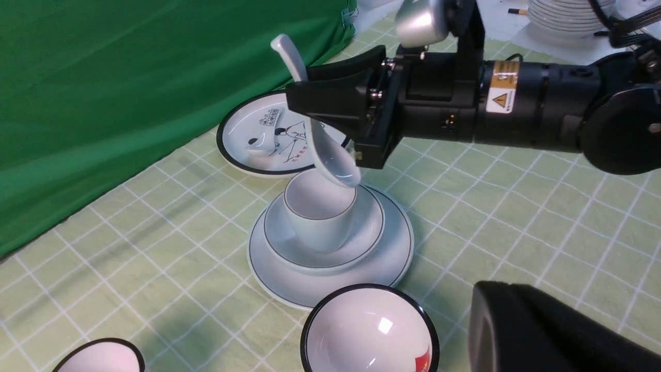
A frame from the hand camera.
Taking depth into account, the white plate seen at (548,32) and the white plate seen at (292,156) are 0.524m apart.
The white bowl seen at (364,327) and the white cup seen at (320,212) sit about 0.117m from each other.
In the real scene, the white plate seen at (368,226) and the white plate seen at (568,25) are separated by 0.570m, point to point.
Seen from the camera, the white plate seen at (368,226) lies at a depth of 0.494m.
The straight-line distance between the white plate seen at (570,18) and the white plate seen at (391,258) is 0.576m.
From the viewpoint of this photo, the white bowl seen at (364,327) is 0.423m away.
